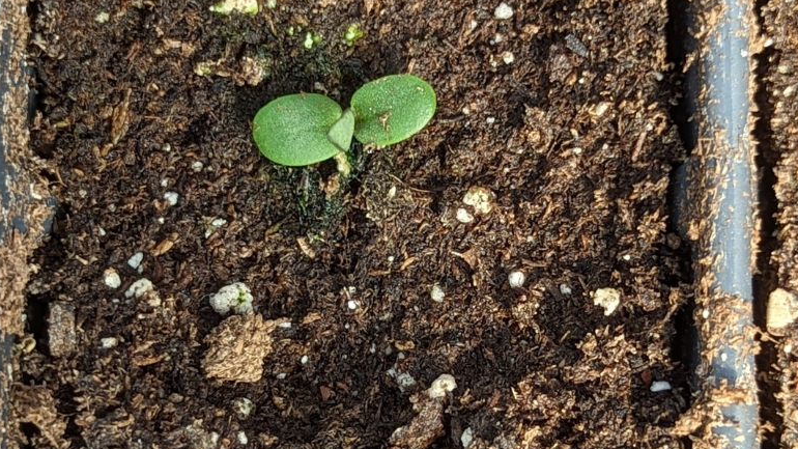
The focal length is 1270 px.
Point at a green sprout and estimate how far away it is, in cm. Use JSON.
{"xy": [339, 125], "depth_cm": 8.3}
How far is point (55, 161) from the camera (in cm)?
8.8
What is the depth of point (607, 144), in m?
0.087
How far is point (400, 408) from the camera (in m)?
0.087
